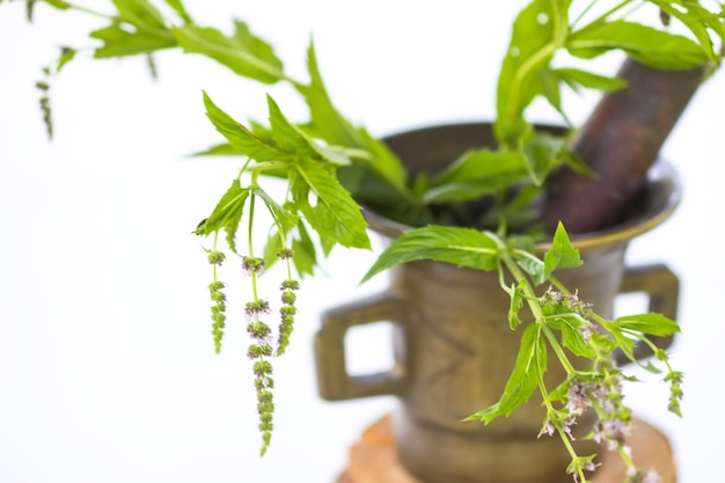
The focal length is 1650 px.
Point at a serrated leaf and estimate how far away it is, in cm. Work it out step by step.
Position in the image: (346, 131)
Edges: (307, 55), (401, 190)
Size in pixels = sqrt((401 - 307)^2 + (190 - 55)^2) = 165 px
True size: about 6.2 cm
Distance from the camera = focal length * true size / size in pixels = 1650 * 6.2 / 165 = 62.0 cm
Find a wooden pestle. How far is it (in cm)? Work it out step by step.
Position in the image: (619, 148)
Edges: (551, 232), (672, 72)
Size in pixels = sqrt((672 - 551)^2 + (232 - 72)^2) = 201 px
True size: about 7.5 cm
Distance from the camera = focal length * true size / size in pixels = 1650 * 7.5 / 201 = 61.6 cm
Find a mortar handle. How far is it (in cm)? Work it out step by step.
Position in the image: (336, 350)
Edges: (344, 399), (371, 295)
Size in pixels = sqrt((371 - 344)^2 + (399 - 295)^2) = 107 px
True size: about 4.1 cm
Distance from the camera = focal length * true size / size in pixels = 1650 * 4.1 / 107 = 63.2 cm
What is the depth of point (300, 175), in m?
0.532
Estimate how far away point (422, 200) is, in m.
0.628
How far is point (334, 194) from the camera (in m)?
0.520
